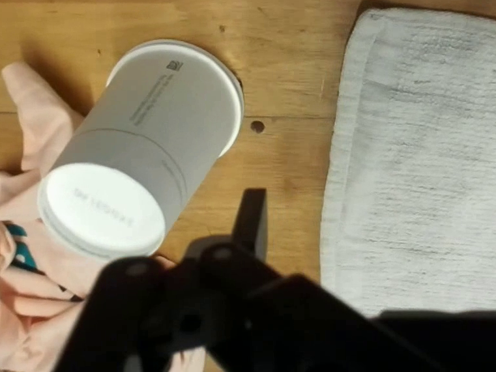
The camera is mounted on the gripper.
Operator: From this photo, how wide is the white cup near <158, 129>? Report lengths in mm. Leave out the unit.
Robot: 66
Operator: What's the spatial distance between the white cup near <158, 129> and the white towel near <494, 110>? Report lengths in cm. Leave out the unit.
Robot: 20.3
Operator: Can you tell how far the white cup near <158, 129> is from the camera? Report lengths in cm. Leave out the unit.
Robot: 23.9
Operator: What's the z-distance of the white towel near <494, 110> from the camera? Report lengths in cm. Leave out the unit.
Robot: 30.1
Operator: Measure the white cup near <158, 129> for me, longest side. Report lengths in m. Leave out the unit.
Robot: 0.134
